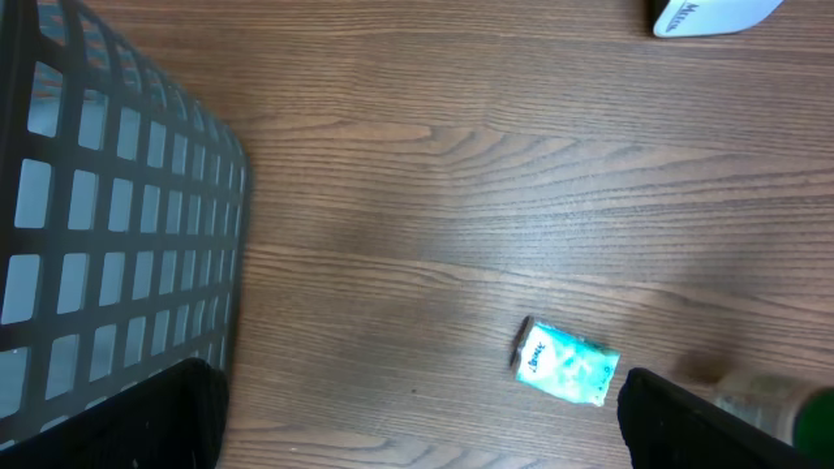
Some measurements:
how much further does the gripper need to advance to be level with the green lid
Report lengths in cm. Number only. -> 9.4
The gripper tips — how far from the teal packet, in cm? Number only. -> 28.4
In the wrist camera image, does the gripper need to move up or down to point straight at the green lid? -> down
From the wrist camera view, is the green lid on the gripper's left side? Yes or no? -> no
